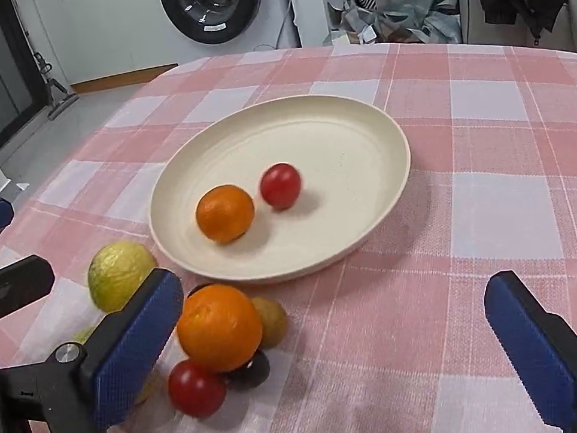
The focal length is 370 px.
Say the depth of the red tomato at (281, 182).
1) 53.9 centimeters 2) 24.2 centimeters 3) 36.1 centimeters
2
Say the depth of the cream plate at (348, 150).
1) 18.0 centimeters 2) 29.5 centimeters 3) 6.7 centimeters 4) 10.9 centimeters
2
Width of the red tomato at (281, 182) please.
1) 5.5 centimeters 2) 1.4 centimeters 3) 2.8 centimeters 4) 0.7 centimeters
3
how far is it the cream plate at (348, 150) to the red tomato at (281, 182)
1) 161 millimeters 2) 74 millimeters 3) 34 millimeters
2
